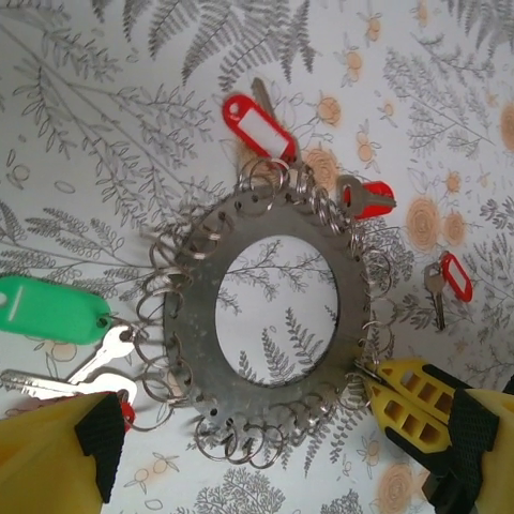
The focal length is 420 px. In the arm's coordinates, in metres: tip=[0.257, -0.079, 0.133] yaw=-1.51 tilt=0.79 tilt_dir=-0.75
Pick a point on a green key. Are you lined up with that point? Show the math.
Green key: pixel (25, 305)
Where the gripper would land if lowered straight down: (132, 347)
Error right in the picture: about -0.043 m
Error up in the picture: about 0.021 m
Picture right, in the arm's axes = (cos(yaw), sin(yaw)) = (cos(-1.51), sin(-1.51)) = (0.061, -0.998)
Picture up, in the arm's axes = (-sin(yaw), cos(yaw)) = (0.998, 0.061)
Move = error right * picture right + error up * picture up = -0.043 * (0.061, -0.998) + 0.021 * (0.998, 0.061) = (0.018, 0.044) m
Target = tip + move = (0.257, -0.079) + (0.018, 0.044) = (0.275, -0.035) m
Distance to move = sqrt(0.018^2 + 0.044^2) = 0.048 m
Lined up (within 0.02 m)? 0.048 >= 0.02, so no
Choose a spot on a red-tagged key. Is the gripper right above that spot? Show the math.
Red-tagged key: pixel (455, 275)
Where the gripper would land if lowered straight down: (132, 347)
Error right in the picture: about 0.256 m
Error up in the picture: about 0.031 m
Picture right, in the arm's axes = (cos(yaw), sin(yaw)) = (cos(-1.51), sin(-1.51)) = (0.061, -0.998)
Picture up, in the arm's axes = (-sin(yaw), cos(yaw)) = (0.998, 0.061)
Move = error right * picture right + error up * picture up = 0.256 * (0.061, -0.998) + 0.031 * (0.998, 0.061) = (0.047, -0.254) m
Target = tip + move = (0.257, -0.079) + (0.047, -0.254) = (0.304, -0.333) m
Distance to move = sqrt(0.047^2 + (-0.254)^2) = 0.258 m
Lined up (within 0.02 m)? 0.258 >= 0.02, so no
